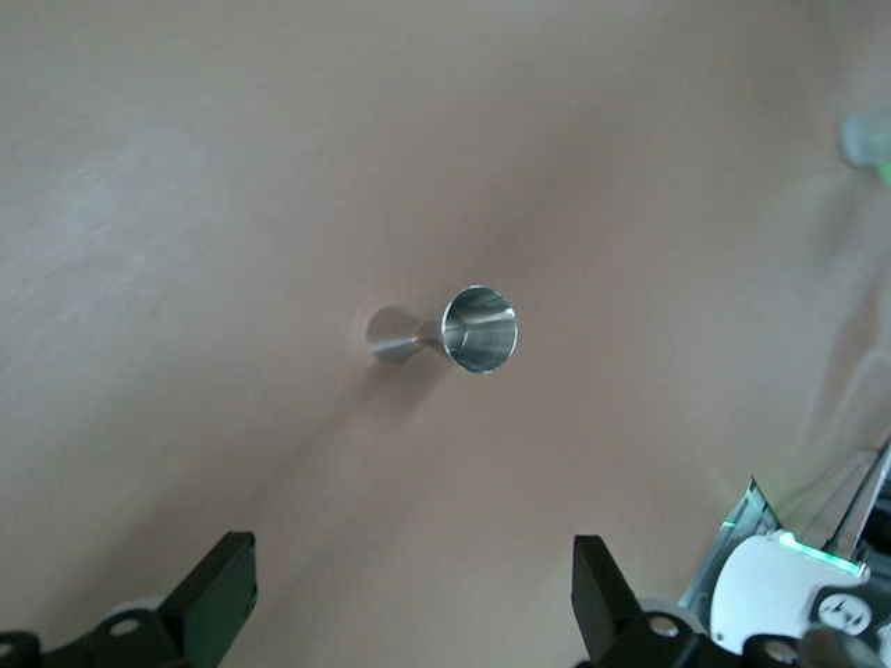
<question>How far sideways, vertically and forward or back is the jigger from the tool tip? [centimeters] Format: JSON Positive means right and up and forward.</question>
<answer>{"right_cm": 2.5, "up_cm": 5.4, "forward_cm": 16.3}</answer>
